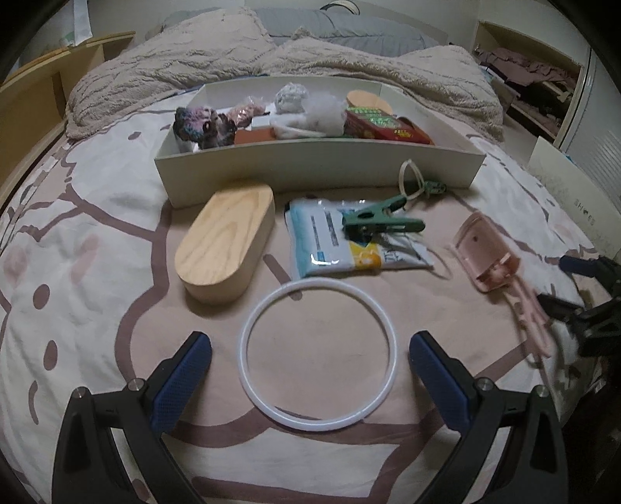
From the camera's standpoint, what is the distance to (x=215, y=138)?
16.4 cm

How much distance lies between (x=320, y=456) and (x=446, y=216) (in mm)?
207

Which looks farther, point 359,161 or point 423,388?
point 359,161

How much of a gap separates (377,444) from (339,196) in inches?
6.73

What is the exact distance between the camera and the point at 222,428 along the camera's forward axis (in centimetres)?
8.7

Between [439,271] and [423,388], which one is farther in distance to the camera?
[439,271]

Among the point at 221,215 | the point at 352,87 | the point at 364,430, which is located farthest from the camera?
the point at 352,87

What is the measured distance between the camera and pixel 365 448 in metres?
0.08

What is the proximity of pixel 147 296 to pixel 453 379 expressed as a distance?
16.3 cm

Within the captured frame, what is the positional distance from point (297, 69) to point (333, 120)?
1.294ft

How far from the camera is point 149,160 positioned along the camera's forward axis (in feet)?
0.69

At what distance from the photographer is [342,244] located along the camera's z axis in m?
0.15

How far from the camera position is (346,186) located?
189mm

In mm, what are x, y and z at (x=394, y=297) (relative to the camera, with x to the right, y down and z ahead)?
(52, 19, 135)

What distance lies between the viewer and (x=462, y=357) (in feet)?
0.36

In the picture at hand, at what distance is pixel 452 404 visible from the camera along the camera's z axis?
63 millimetres

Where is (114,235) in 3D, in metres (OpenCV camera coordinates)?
(-0.155, -0.024, 0.143)
